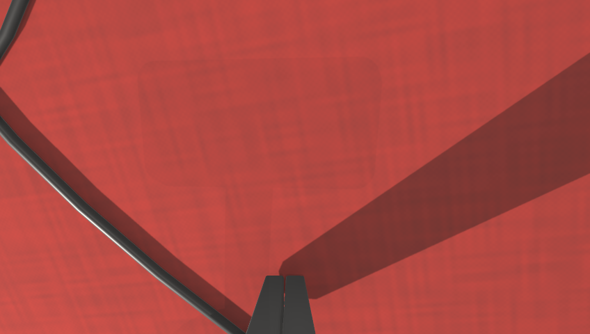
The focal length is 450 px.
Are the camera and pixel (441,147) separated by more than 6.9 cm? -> yes
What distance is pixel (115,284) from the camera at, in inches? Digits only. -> 7.3
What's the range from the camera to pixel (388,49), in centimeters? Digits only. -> 13.8
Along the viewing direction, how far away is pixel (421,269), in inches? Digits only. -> 6.5
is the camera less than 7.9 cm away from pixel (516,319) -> no
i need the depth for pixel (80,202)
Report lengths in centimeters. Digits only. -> 17.0
